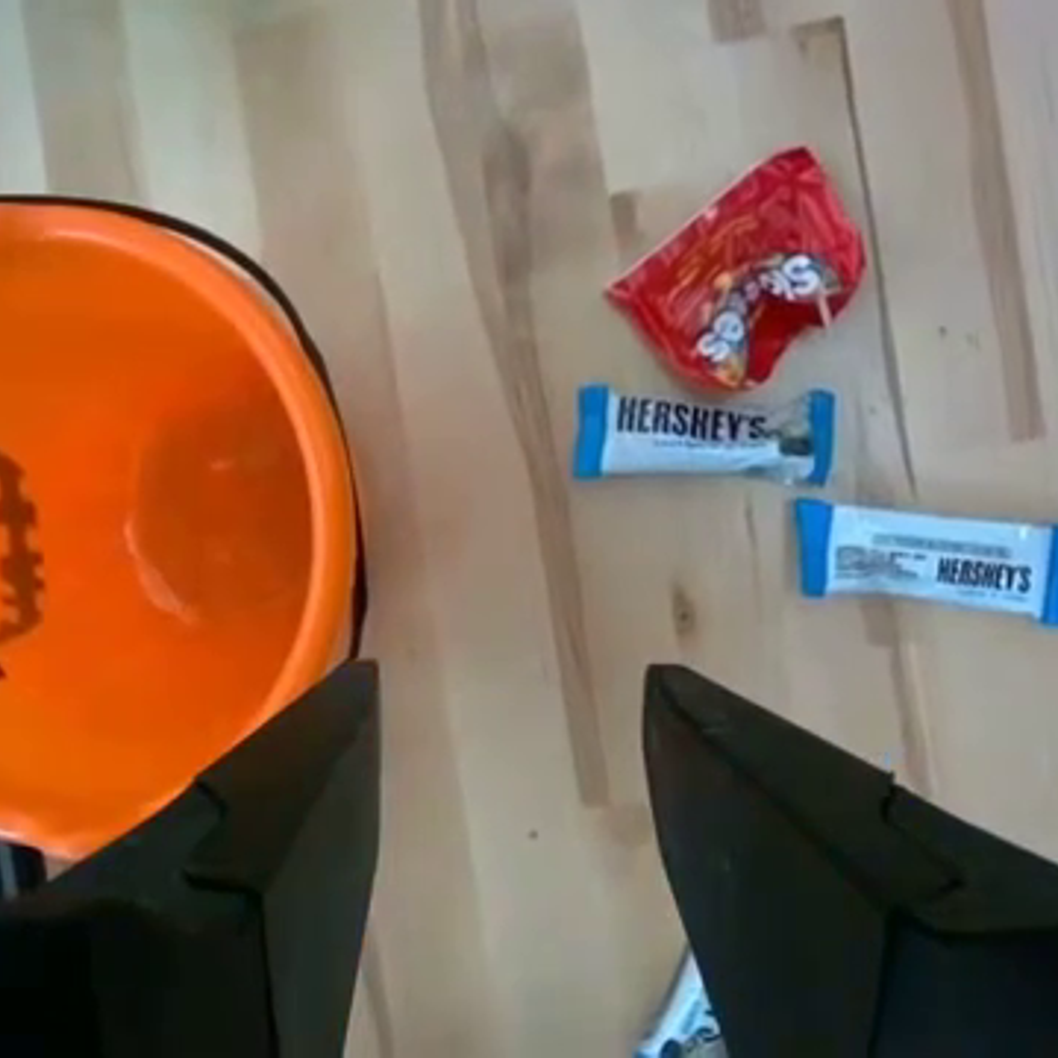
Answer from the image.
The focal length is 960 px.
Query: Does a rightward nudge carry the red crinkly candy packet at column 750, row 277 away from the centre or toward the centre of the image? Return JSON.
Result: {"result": "away from the centre"}
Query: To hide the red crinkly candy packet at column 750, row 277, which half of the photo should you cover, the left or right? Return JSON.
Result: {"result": "right"}
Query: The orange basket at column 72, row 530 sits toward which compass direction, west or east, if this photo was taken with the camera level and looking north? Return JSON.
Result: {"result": "west"}
